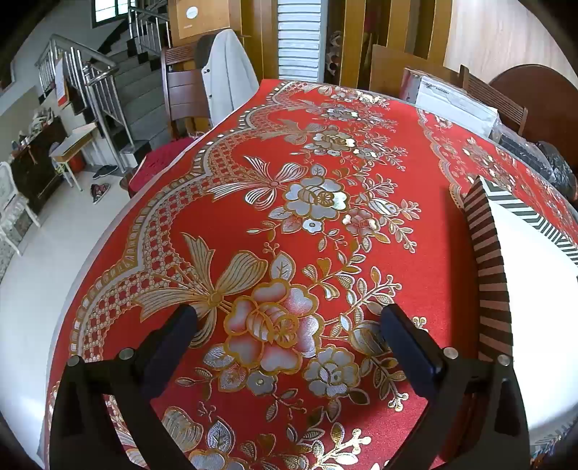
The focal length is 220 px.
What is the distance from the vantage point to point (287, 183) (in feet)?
0.588

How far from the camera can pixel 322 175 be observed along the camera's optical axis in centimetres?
18.6

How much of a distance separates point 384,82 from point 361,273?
891mm

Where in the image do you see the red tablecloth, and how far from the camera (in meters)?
(325, 253), 0.138 meters

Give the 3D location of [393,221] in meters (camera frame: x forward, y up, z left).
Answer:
(0.156, 0.016, -0.079)

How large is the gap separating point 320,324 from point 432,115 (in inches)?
16.94

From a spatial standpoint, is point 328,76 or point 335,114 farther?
point 328,76

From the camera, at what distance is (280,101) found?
1.026ft

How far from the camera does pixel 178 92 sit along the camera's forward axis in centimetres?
75.8

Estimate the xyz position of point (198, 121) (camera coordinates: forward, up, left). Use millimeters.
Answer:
(932, 610, 456)

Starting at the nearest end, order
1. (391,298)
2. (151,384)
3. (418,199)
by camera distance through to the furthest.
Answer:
(151,384)
(391,298)
(418,199)

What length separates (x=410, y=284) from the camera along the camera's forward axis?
0.409ft

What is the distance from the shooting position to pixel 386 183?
184mm

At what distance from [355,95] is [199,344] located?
0.426 meters

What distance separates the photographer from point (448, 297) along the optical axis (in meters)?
0.118

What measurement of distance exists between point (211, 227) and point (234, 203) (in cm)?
2.8

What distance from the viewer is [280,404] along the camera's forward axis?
0.086 m

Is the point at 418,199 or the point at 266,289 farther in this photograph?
the point at 418,199
